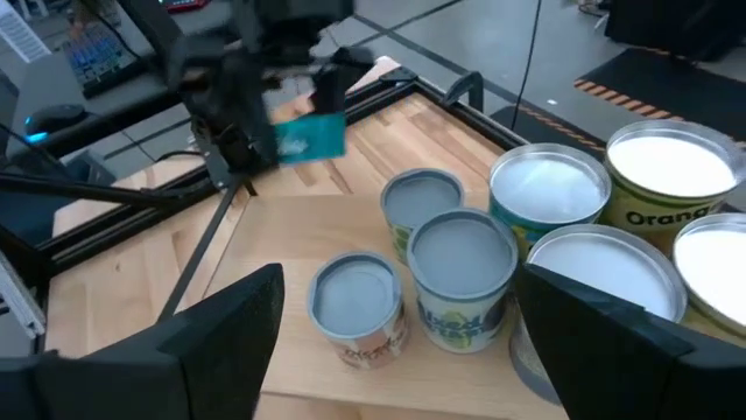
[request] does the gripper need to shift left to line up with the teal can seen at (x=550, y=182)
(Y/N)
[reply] N
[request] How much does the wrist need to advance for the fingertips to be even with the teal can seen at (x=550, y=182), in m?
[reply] Something like 0.129 m.
